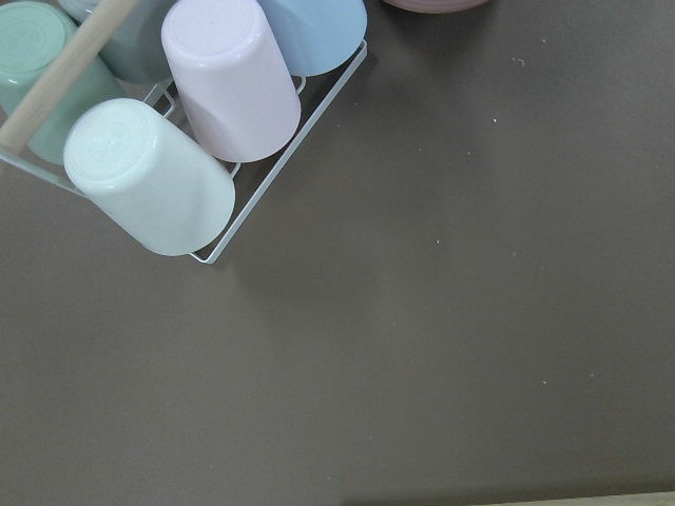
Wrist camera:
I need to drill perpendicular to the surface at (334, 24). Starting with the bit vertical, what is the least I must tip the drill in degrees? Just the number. 69
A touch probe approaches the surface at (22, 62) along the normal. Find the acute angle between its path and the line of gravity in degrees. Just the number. 9
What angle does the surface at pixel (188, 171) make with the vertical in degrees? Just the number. 17
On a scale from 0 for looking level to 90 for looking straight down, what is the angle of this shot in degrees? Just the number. 81
